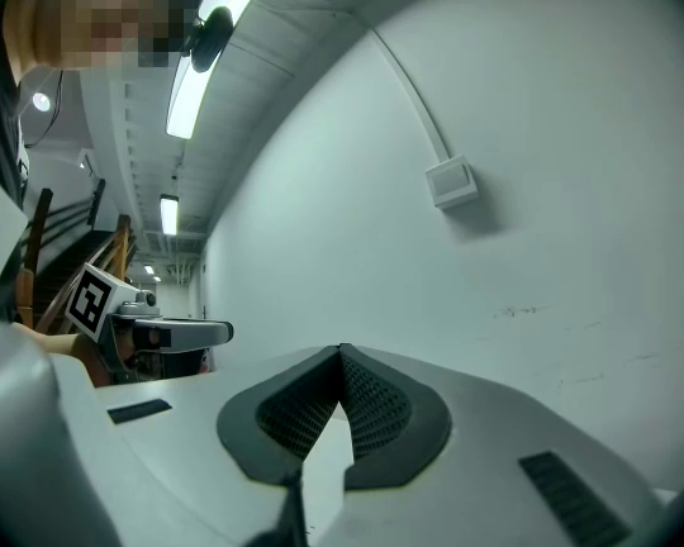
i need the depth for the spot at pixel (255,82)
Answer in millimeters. Around 866mm.
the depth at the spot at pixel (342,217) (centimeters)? Around 57.7cm.
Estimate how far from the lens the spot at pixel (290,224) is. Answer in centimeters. Around 79.8cm.
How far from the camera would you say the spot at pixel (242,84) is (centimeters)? Around 84.8cm.
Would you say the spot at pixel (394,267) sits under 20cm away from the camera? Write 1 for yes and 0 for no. 0
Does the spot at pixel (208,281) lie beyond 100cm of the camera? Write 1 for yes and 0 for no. 1
